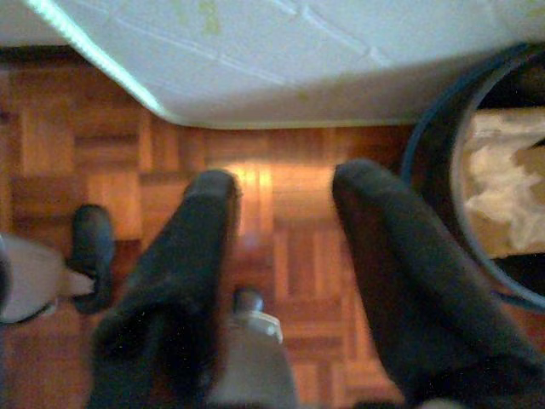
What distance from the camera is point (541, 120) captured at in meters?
0.505

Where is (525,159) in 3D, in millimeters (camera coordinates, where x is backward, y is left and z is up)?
(-526, -389, 65)

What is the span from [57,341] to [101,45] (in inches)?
22.38

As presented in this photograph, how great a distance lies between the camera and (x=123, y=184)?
649 millimetres

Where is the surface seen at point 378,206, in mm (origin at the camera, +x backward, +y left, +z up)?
(-71, -22, -1)

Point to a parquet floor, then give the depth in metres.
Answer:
[298, 247], 0.656 metres

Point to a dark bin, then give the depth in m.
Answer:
(502,170), 0.518 m

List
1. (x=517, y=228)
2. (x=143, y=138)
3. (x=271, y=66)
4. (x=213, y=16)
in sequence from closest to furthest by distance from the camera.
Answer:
1. (x=213, y=16)
2. (x=271, y=66)
3. (x=517, y=228)
4. (x=143, y=138)

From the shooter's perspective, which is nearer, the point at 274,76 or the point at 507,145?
the point at 274,76

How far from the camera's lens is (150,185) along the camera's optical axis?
25.49 inches

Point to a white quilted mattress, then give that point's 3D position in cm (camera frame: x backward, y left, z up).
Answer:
[281, 51], at (-36.3, -0.7, 16.0)

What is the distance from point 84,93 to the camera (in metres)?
0.645

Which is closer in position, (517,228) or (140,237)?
(517,228)

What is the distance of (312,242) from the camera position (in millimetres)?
656

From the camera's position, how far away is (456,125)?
1.299 feet

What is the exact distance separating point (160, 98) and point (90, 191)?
28.1 centimetres

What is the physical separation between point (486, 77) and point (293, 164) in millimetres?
339

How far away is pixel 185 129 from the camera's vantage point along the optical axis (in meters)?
0.644

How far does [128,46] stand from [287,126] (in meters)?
0.347

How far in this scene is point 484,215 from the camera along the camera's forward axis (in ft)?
1.642
